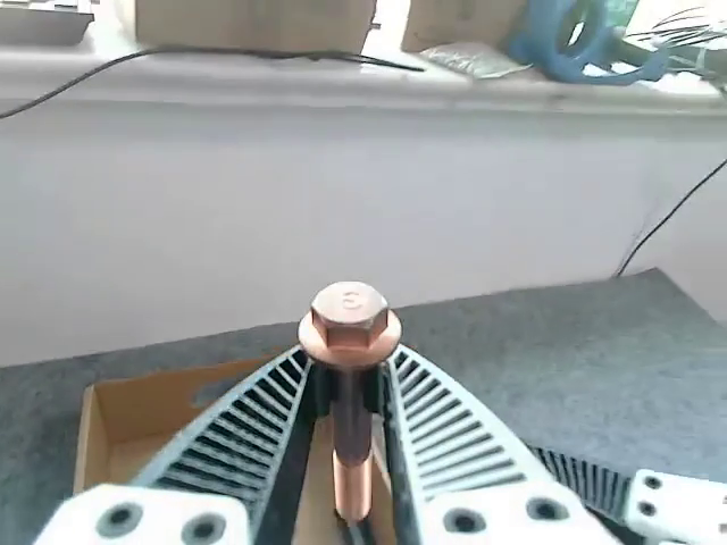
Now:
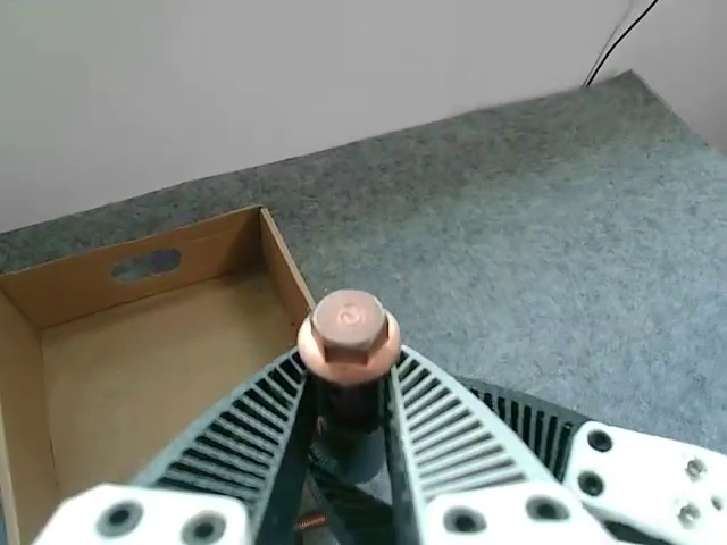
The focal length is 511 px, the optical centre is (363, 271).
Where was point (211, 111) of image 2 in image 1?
[293, 268]
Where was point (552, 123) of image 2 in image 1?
[586, 306]
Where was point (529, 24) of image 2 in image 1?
[563, 223]
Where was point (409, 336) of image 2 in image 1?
hidden
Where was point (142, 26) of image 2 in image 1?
[257, 200]
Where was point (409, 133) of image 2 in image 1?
[455, 303]
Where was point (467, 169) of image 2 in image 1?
[509, 339]
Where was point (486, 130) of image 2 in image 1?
[525, 306]
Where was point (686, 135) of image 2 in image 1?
[714, 328]
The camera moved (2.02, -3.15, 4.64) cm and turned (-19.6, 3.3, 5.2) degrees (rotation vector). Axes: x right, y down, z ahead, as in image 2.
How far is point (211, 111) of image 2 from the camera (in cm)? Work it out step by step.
Same point in image 1: (293, 268)
Lens distortion: small
Corrected for the turn = (293, 268) rotated by (19.6, -3.3, -5.2) degrees = (249, 93)
Disparity in x = 249 - 211 = 38 px
Pixels from centre = 249 - 363 = -114 px
Depth = (focal length * move right - pixels from centre * move ahead) / disparity = (511 * 2.02 - (-114) * 4.64) / 38 = (1032.22 - (-528.96)) / 38 = 1561.18 / 38 = 41.1 cm
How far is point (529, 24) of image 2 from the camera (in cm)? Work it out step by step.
Same point in image 1: (563, 223)
Lens distortion: small
Corrected for the turn = (563, 223) rotated by (19.6, -3.3, -5.2) degrees = (534, 17)
Disparity in y = 17 - 24 = -7 px, too small to triangulate
Estimated depth ≈ 49.8 cm
